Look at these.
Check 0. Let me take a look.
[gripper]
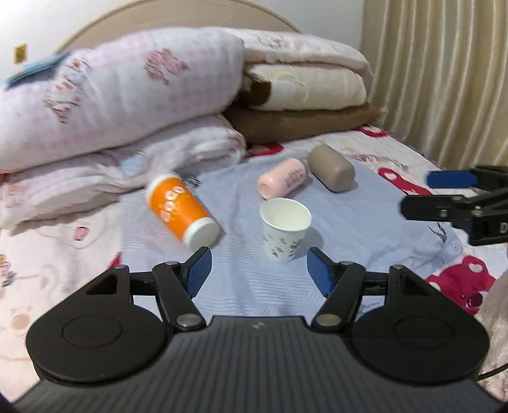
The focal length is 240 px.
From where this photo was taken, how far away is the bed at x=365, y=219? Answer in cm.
44.1 cm
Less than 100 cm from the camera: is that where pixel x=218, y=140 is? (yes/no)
Yes
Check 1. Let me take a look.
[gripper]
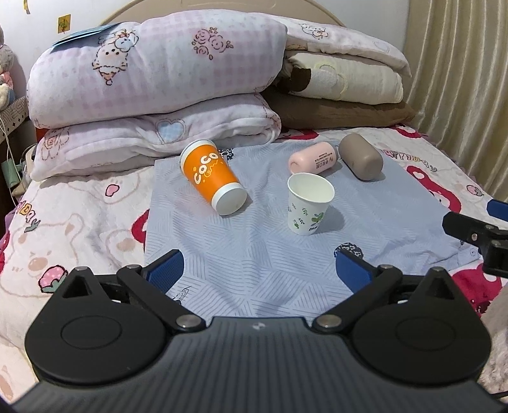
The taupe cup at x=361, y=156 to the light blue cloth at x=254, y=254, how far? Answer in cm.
32.4 cm
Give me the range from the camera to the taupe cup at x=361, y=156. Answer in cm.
47.5 cm
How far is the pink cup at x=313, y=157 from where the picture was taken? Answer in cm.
46.3 cm
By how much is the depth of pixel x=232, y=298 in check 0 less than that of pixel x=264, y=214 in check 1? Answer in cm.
10.2 cm
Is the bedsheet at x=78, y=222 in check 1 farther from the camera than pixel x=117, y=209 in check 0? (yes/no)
No
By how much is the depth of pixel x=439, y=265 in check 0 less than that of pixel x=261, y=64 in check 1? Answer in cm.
11.5 cm
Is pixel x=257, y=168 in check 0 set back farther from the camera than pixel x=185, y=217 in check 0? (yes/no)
Yes
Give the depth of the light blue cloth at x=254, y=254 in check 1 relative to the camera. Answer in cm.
34.0 cm
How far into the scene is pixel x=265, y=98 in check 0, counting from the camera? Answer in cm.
63.2 cm
